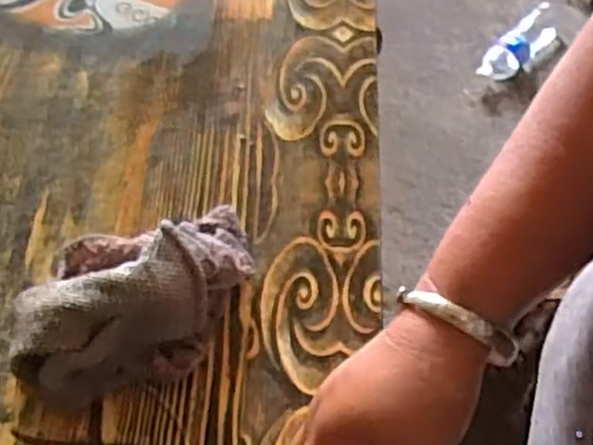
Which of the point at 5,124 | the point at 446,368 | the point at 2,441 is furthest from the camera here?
the point at 5,124

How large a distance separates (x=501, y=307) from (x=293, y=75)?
0.265 metres

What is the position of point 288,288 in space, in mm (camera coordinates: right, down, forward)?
(-5, 39, 448)

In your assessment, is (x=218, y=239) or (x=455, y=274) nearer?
(x=455, y=274)

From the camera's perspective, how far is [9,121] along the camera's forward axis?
514mm

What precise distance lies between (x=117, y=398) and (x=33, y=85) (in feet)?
0.803

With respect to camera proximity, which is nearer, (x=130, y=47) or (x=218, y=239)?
(x=218, y=239)

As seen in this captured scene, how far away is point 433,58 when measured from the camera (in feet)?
5.073

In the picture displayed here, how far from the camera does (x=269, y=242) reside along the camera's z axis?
464mm

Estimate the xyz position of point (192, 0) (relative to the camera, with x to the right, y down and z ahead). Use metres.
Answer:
(-0.079, -0.168, 0.573)

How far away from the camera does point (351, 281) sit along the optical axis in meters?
0.452

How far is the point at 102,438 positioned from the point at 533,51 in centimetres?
132.9

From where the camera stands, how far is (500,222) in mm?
323

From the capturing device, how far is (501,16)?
5.301ft

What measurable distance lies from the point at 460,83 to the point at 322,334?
3.811 feet

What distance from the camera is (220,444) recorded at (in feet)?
1.315

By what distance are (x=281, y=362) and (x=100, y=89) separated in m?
0.237

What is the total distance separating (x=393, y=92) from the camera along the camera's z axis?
1480 millimetres

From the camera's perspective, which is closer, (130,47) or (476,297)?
(476,297)

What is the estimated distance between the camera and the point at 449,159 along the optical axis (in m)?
1.444

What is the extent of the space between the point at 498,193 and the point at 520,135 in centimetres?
2.9

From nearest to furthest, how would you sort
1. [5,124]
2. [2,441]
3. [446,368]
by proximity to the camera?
[446,368] < [2,441] < [5,124]

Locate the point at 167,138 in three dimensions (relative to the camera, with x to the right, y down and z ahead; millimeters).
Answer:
(-86, -56, 507)
